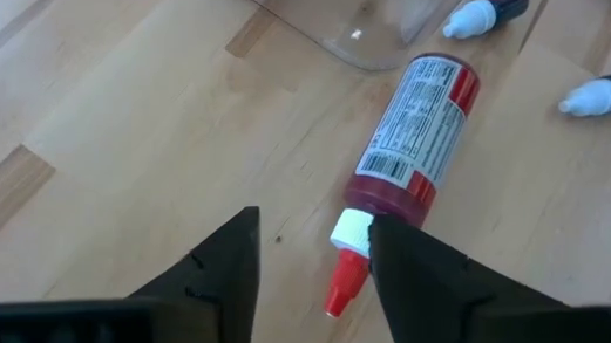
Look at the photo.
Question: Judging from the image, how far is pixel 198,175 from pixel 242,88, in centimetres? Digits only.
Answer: 4.9

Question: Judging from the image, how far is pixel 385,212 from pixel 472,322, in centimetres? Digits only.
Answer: 8.6

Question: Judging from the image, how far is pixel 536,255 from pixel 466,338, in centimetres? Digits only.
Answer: 14.4

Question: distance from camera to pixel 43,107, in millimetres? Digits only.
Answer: 171

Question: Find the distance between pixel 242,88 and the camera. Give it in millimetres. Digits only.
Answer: 187

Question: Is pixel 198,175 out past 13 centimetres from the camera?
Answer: Yes

